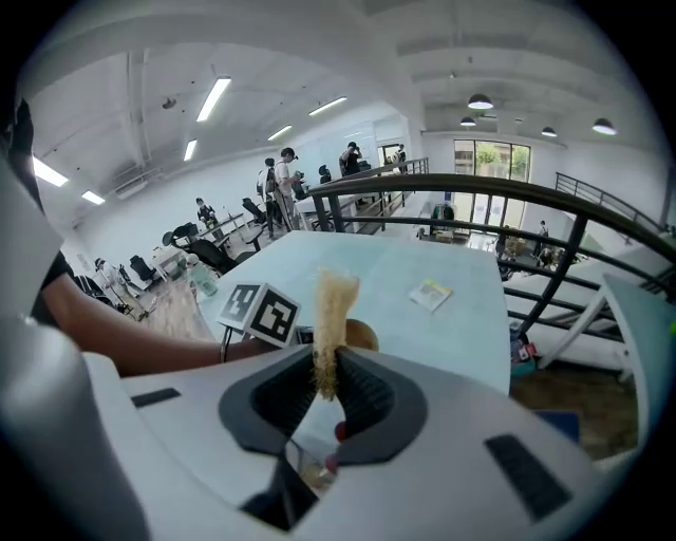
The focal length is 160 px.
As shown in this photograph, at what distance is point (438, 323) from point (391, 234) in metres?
2.19

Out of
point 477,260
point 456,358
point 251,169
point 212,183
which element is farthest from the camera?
point 251,169

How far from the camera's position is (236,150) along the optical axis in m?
4.14

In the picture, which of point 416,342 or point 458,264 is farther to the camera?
point 458,264

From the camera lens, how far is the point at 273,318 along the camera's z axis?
0.19 metres

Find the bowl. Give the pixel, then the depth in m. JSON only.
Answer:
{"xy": [361, 334], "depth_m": 0.306}

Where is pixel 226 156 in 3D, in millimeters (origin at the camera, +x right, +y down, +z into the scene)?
(-3350, -3623, 3997)

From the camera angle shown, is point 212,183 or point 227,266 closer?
point 227,266

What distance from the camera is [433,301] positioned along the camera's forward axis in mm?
387

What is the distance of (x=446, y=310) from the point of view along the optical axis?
1.165ft

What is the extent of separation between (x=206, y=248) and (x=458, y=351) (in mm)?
1647

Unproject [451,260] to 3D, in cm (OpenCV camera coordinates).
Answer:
(44.3, -2.8, 49.6)

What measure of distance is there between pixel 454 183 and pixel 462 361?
70.0cm

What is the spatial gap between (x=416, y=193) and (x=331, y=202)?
4.14 m

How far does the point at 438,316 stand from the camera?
349 millimetres

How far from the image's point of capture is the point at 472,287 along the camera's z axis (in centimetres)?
37.8

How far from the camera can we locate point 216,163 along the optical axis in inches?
150.49

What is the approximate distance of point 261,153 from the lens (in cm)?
482.1
